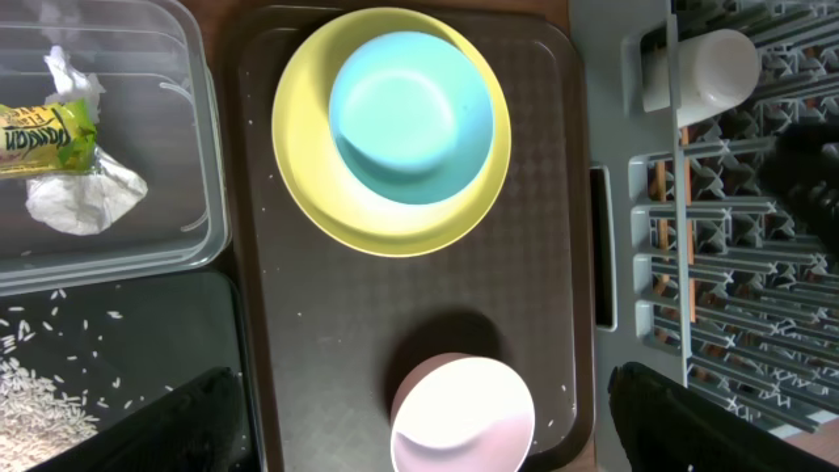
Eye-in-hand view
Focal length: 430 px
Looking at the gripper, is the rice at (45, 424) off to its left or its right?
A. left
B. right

A

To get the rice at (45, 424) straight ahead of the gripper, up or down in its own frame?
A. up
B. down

B

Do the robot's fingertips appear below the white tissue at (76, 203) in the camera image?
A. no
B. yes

B

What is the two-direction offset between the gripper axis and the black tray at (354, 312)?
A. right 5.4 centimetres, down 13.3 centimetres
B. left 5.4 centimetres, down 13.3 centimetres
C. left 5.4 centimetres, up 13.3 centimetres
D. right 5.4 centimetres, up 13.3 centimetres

B

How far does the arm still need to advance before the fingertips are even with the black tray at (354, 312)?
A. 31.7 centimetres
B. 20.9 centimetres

B

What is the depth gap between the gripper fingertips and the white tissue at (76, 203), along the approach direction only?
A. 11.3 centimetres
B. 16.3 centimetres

B

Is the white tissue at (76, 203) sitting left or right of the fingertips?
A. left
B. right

A

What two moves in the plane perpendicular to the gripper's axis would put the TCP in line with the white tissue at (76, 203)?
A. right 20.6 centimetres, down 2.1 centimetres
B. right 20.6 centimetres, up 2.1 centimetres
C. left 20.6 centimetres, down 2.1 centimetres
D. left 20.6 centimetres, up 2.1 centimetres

C

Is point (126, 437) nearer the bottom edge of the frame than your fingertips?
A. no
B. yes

B

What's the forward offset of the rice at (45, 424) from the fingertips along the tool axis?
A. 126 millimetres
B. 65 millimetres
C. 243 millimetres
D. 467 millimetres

A

